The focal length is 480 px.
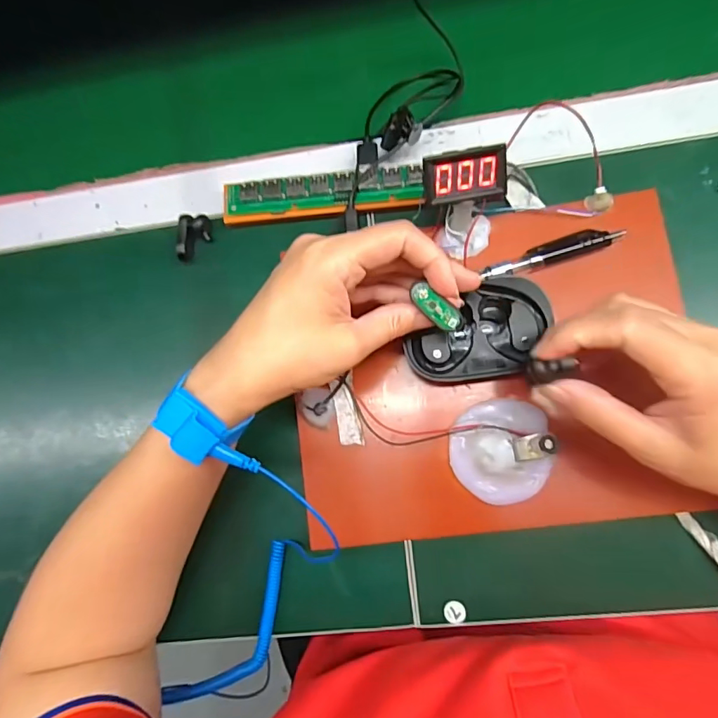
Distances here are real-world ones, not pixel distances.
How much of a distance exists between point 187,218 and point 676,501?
0.380 m

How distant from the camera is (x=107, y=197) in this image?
1.237 ft

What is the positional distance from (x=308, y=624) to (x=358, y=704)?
0.076m

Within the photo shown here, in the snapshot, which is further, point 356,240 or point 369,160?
point 369,160

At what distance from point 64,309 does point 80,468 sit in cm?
12.4

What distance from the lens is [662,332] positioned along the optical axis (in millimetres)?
205

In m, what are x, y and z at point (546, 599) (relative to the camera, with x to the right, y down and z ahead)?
(0.116, 0.149, 0.296)

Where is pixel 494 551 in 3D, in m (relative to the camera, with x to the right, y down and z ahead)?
(0.087, 0.124, 0.307)

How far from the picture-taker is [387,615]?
30.9 centimetres

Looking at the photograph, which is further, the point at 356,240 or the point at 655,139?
the point at 655,139

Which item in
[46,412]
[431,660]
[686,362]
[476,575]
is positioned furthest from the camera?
[46,412]

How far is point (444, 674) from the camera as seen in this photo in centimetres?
24.7

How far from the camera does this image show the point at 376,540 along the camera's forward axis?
0.309 metres

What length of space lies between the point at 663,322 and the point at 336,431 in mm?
192

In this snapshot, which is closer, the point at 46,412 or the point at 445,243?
the point at 445,243

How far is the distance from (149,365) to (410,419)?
0.650ft

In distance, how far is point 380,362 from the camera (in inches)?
12.63

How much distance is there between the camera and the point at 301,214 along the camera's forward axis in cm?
34.4

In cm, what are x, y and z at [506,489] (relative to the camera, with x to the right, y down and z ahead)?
(8.9, 7.9, 29.0)

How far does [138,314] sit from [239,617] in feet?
0.763

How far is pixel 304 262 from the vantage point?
8.93 inches

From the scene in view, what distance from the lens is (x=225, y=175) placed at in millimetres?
356

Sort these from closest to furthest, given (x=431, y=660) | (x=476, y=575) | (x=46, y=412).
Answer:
(x=431, y=660) → (x=476, y=575) → (x=46, y=412)
